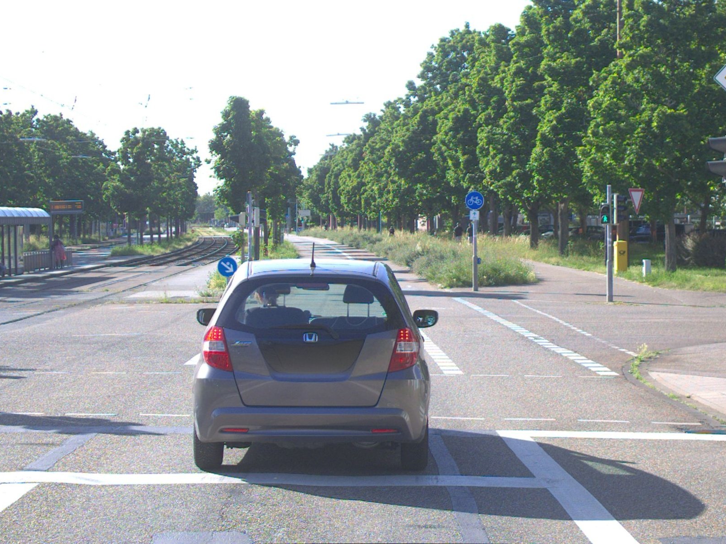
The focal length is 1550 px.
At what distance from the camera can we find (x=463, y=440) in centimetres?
1319

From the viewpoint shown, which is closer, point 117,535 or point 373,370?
point 117,535

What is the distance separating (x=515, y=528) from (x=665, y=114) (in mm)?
42856

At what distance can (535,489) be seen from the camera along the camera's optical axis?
10504 mm

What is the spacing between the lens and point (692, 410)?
1635 centimetres

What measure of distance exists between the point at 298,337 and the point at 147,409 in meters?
5.48

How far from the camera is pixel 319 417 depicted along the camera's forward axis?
10.2 meters

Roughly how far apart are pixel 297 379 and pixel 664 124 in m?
42.0

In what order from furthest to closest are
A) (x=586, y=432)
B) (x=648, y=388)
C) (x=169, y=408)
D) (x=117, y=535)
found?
(x=648, y=388), (x=169, y=408), (x=586, y=432), (x=117, y=535)

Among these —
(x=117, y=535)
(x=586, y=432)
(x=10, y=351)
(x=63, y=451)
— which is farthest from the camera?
(x=10, y=351)

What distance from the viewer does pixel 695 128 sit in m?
49.9

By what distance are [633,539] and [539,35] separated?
69.9 m

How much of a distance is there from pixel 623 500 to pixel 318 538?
7.84 ft

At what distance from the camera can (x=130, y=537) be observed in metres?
8.62

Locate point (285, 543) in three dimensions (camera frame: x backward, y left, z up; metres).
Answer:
(-8.35, 0.42, -1.45)

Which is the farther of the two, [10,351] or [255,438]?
[10,351]

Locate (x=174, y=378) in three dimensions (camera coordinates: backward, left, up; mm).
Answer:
(-19126, 2312, -1302)

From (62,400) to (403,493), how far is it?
6995 mm

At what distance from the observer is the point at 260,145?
54.7 meters

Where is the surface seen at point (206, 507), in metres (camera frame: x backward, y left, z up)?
(-9.51, 0.96, -1.43)

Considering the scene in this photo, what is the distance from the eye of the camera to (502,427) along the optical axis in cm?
1433

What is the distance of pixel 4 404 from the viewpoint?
16.0 m

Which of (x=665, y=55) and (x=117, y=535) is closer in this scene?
(x=117, y=535)
